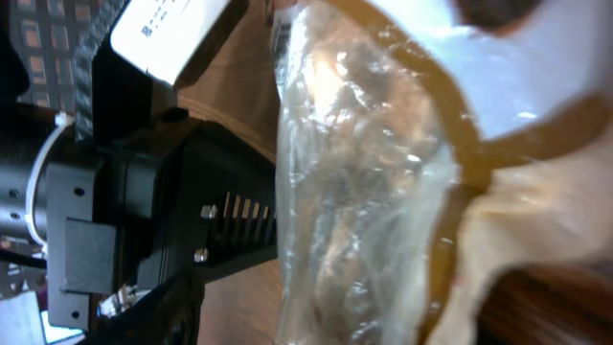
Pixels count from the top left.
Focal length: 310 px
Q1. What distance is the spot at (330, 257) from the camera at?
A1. Approx. 4.5 inches.

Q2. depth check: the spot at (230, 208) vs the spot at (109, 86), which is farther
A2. The spot at (230, 208).

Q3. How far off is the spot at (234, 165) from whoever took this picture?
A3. Approx. 4.9 inches.

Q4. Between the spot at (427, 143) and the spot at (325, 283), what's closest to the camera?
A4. The spot at (427, 143).

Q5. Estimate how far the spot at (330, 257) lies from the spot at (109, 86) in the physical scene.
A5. Approx. 3.9 inches.

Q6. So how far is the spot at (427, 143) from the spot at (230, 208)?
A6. Approx. 3.3 inches.

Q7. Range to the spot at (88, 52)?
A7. Approx. 3.9 inches.

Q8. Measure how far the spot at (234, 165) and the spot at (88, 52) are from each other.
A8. Approx. 2.4 inches.

